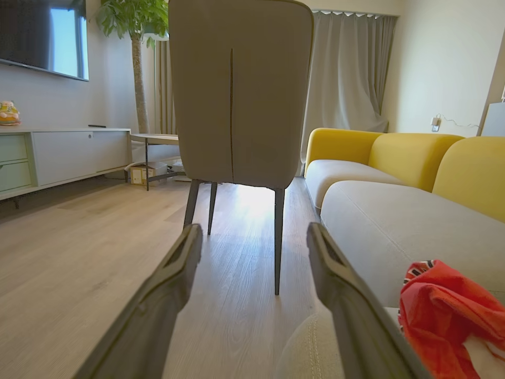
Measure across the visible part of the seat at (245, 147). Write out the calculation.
True size ≈ 38.1 cm
Opposite edges: (180, 147), (299, 147)
Size in the image = 299 − 180 = 119 px
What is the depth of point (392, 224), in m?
0.76
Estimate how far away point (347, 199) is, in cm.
112.1
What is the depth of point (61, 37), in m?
1.96
